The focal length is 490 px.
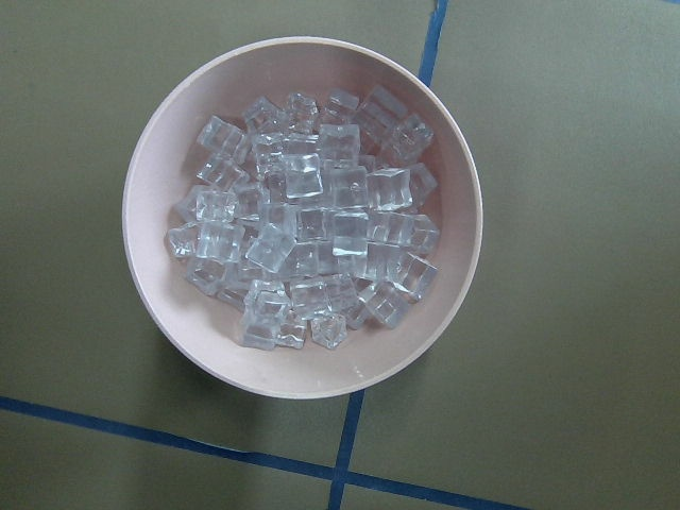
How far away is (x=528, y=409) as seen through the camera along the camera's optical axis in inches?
14.64

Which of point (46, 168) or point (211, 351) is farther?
point (46, 168)

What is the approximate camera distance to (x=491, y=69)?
361mm

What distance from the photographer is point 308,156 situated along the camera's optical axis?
313mm

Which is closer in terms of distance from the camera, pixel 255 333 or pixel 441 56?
pixel 255 333

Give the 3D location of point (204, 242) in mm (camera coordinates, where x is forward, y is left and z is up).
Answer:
(313, 87, 7)

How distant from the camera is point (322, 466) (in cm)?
37.7

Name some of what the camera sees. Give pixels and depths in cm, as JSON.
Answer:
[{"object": "pink-brown bowl", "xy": [319, 373], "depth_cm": 30.7}]

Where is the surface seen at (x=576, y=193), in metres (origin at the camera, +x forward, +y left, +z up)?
(0.363, -0.174, 0.044)

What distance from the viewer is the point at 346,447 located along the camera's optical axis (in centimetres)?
37.6

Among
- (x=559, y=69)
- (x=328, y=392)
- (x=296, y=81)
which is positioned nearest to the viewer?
(x=328, y=392)

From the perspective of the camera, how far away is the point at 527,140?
1.189 feet

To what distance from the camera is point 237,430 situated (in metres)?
0.378

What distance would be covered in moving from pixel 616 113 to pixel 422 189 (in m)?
0.165

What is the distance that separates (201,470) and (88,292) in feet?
0.533

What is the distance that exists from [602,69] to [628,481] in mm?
309

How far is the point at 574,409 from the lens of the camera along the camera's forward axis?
0.371 m

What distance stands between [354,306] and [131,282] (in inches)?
7.01
